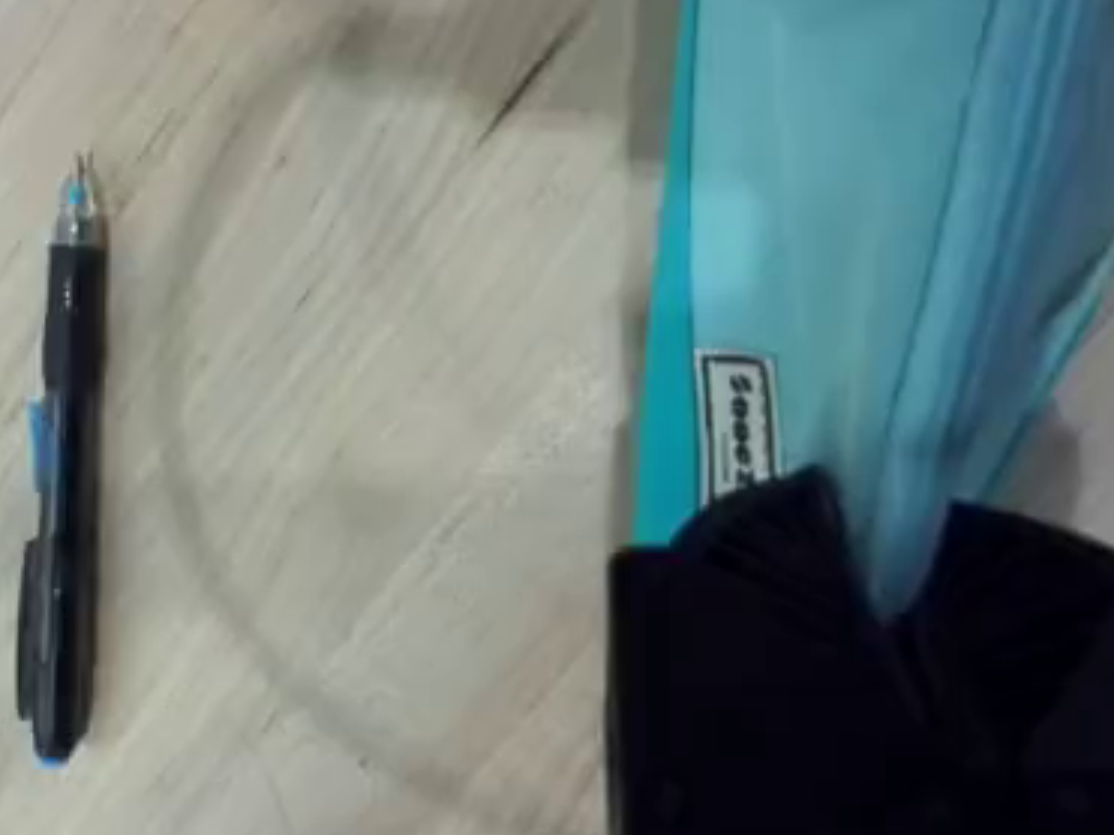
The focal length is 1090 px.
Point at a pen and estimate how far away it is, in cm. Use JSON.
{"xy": [61, 554], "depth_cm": 26.5}
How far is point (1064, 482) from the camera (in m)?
0.26
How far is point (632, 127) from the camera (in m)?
0.25
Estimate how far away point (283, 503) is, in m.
0.27
